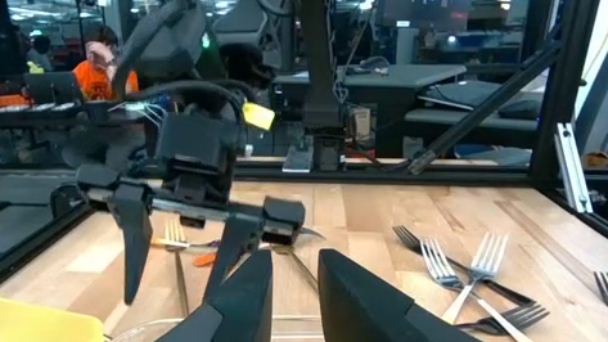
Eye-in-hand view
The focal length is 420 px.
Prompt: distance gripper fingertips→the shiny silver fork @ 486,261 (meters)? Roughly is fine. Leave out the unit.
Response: 0.44

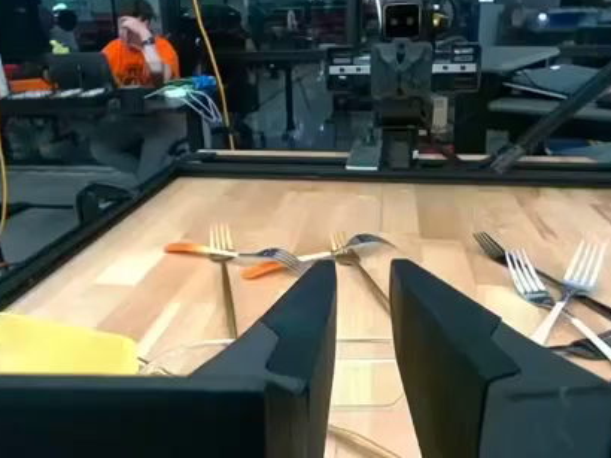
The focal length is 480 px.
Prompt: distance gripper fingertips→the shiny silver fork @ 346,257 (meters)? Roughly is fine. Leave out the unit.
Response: 0.41

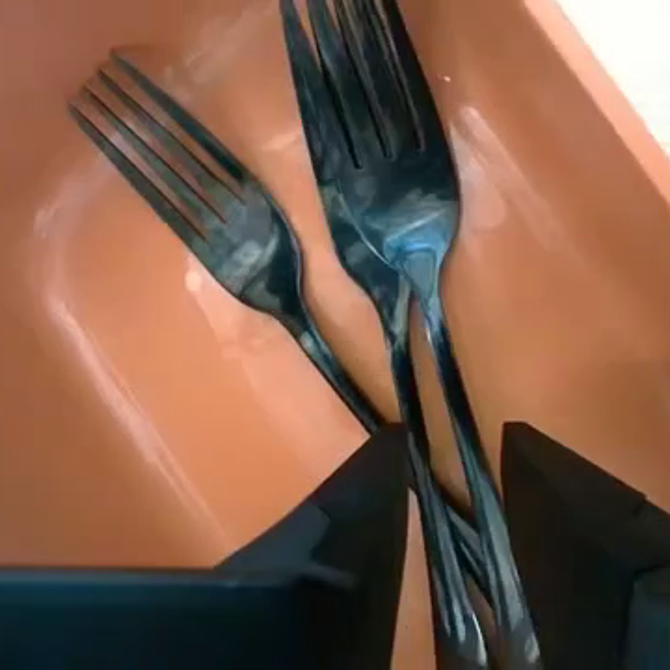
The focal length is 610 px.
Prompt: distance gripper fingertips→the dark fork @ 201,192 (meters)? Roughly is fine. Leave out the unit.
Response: 0.08

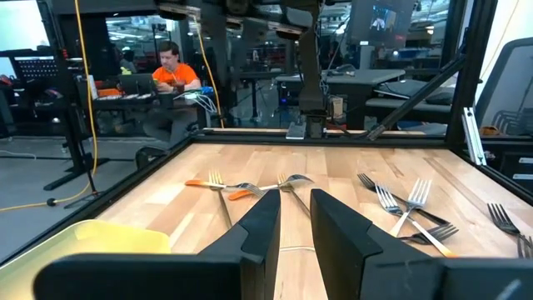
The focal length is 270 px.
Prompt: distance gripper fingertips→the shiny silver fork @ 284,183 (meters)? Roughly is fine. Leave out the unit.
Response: 0.42

